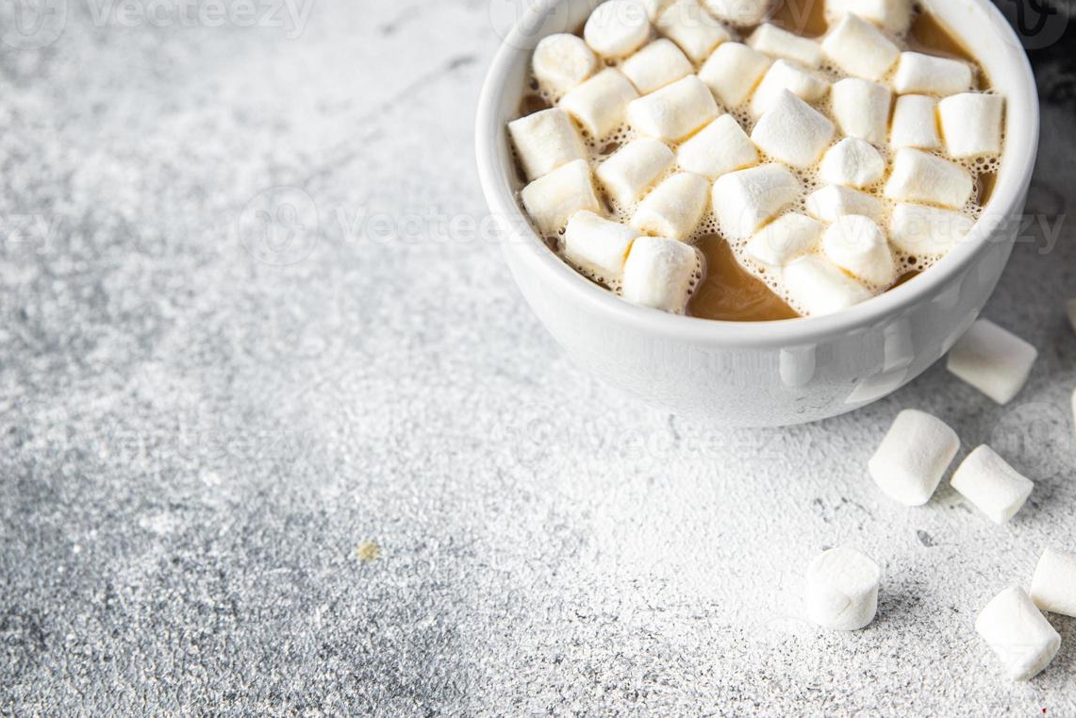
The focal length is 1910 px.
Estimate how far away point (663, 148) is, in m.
0.351
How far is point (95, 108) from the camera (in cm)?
44.4
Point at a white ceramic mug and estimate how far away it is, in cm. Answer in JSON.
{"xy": [780, 346], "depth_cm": 32.3}
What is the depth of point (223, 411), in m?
0.388
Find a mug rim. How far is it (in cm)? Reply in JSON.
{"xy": [750, 328], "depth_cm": 32.3}
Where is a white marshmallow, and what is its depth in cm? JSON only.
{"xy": [912, 458], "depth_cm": 35.9}
